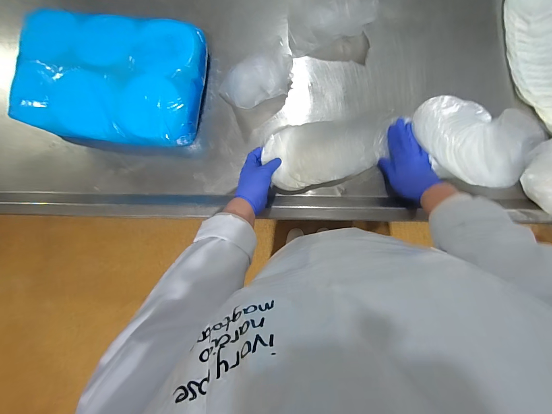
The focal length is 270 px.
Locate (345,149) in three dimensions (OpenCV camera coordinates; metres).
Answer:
(0.145, -0.120, 0.566)

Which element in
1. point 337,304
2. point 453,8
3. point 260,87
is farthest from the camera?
point 453,8

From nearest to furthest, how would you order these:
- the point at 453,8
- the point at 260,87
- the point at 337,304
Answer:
1. the point at 337,304
2. the point at 260,87
3. the point at 453,8

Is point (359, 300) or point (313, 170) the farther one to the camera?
point (313, 170)

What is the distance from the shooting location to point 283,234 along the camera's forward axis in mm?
1342

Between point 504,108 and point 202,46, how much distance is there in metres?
0.63

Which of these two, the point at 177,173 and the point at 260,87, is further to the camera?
the point at 177,173

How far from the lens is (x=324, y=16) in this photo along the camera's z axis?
524mm

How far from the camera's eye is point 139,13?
2.083 feet

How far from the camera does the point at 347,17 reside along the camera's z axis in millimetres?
511

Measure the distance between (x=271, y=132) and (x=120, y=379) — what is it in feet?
1.53

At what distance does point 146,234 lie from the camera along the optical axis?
1.46 metres

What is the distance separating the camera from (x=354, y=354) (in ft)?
0.44

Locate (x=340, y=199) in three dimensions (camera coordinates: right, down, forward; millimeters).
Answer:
(136, -16, 573)

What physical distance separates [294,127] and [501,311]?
469 mm

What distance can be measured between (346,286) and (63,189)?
2.292ft

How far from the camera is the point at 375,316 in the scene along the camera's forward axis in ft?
0.52

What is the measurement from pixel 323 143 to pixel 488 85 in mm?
370

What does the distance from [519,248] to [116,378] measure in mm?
468

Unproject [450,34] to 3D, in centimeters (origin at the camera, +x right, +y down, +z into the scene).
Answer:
(38.3, -37.9, 58.5)

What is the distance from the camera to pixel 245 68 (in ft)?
1.74

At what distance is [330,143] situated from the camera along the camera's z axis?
0.56 m

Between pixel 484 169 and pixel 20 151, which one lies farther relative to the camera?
pixel 20 151
